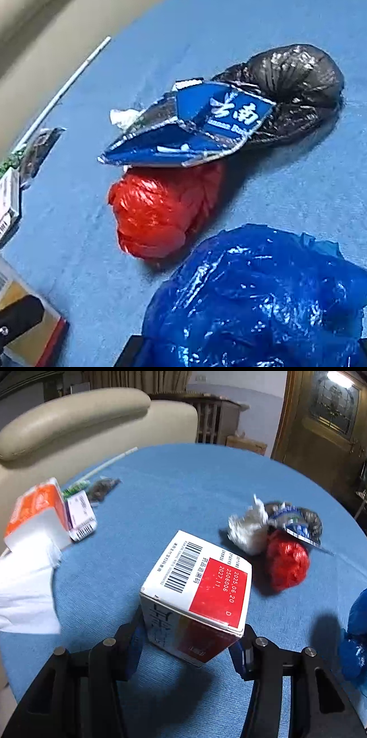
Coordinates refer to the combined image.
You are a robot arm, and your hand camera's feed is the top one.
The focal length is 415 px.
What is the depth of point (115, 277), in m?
0.271
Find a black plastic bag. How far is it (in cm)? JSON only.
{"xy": [295, 84], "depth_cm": 23.4}
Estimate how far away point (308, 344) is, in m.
0.105
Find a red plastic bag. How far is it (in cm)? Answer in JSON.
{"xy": [163, 208], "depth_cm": 21.7}
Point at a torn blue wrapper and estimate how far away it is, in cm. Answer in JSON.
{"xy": [197, 127], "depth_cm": 22.3}
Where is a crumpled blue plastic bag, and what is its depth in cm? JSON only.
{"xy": [255, 333], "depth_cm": 10.6}
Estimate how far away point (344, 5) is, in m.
0.341
